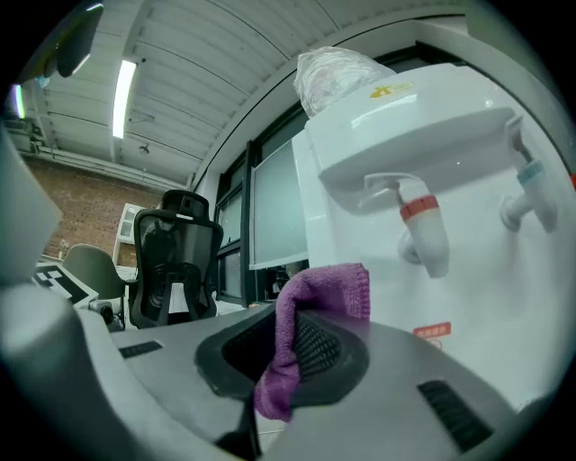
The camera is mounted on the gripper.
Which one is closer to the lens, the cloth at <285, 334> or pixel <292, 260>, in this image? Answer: the cloth at <285, 334>
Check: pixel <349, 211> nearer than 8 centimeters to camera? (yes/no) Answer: no
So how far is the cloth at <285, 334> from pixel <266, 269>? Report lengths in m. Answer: ~1.234 meters
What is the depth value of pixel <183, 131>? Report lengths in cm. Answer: ~150.7 centimeters
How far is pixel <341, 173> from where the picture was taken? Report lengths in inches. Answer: ~4.8 inches
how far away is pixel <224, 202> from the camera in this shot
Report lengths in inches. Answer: ~76.6 inches
